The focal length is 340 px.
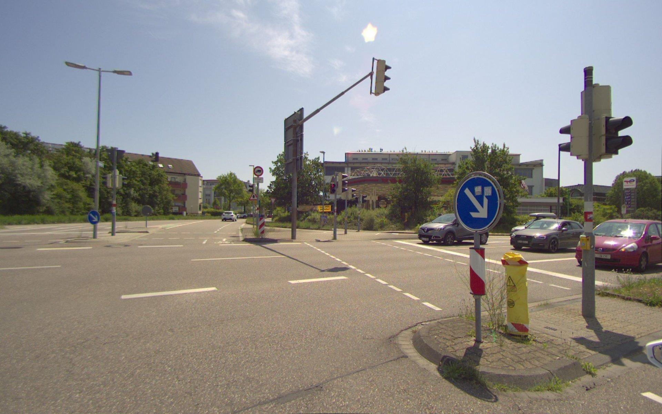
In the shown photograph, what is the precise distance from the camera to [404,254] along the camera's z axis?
11728 mm

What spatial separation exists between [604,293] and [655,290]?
0.75 metres

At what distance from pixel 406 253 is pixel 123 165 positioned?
184 feet

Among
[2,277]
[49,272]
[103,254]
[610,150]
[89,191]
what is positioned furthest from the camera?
[89,191]

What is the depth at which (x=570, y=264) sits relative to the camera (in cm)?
1053

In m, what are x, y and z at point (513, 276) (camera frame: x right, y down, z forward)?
(2.26, 0.80, 4.24)

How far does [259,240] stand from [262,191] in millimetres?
29204

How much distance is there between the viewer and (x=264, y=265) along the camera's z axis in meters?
8.69

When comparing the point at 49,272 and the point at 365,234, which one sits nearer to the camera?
the point at 49,272

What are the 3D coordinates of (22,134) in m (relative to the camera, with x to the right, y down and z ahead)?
(-34.38, -8.00, 37.57)

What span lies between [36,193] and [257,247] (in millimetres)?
38280

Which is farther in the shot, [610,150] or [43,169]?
[43,169]

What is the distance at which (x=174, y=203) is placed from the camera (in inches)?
2767

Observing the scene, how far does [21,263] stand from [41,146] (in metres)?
42.1

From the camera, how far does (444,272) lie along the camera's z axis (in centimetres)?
850

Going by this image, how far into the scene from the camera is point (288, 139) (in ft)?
60.7

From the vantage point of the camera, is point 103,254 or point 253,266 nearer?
point 253,266

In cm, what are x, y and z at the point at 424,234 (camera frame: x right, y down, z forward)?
(464, 120, 1725)

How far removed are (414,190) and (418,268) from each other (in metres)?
29.1

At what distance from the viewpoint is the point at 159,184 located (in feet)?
207

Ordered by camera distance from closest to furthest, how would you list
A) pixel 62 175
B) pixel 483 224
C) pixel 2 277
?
pixel 483 224
pixel 2 277
pixel 62 175

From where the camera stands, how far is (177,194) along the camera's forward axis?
260ft

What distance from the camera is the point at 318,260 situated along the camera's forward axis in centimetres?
994
